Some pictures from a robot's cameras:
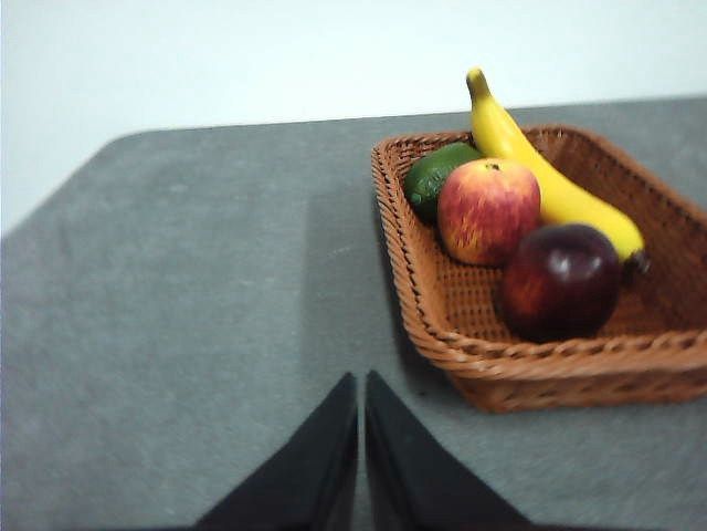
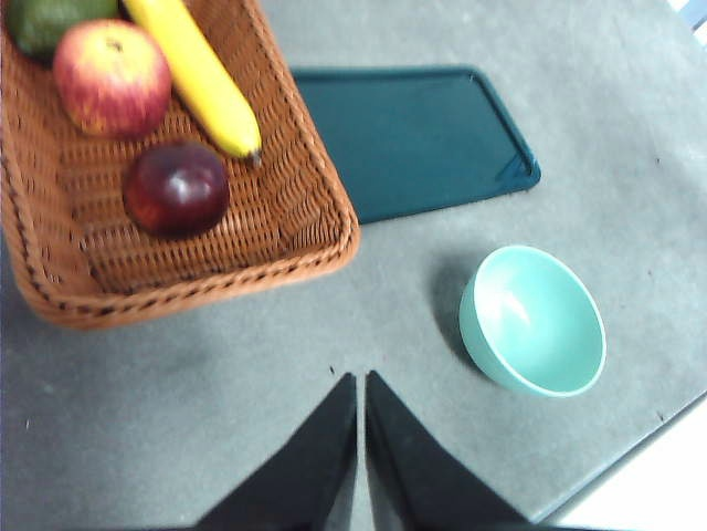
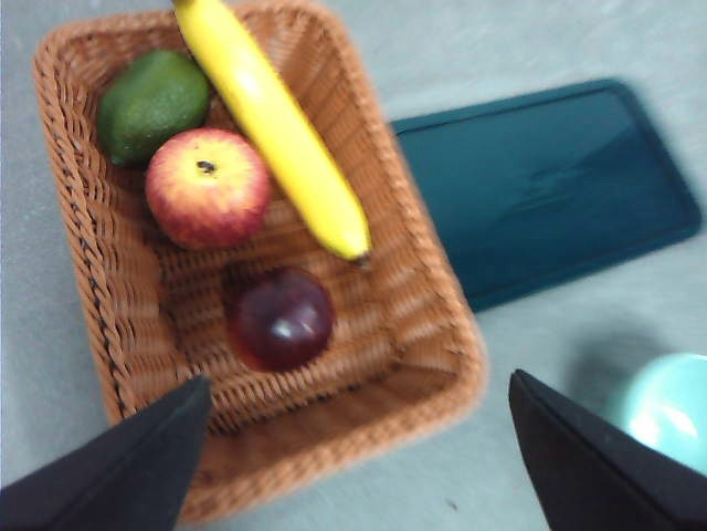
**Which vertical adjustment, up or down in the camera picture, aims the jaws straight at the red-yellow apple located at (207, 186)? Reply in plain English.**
The gripper should go up.

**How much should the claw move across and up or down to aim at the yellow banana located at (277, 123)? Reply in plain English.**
That's 53 millimetres to the left and 45 millimetres up.

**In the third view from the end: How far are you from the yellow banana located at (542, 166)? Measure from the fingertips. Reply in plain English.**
Roughly 315 millimetres.

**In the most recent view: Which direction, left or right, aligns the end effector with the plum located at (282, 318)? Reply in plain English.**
Going by the photo, left.

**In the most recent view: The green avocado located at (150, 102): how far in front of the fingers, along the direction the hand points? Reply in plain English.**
The green avocado located at (150, 102): 203 millimetres.

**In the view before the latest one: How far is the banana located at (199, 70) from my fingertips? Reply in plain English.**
Estimated at 310 millimetres.

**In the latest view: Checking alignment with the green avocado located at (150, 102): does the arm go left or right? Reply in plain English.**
Going by the photo, left.

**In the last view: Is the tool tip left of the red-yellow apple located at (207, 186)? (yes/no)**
No.

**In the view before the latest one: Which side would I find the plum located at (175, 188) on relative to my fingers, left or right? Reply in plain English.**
I'm going with left.

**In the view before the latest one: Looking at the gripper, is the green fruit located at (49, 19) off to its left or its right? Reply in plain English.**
I'm going with left.

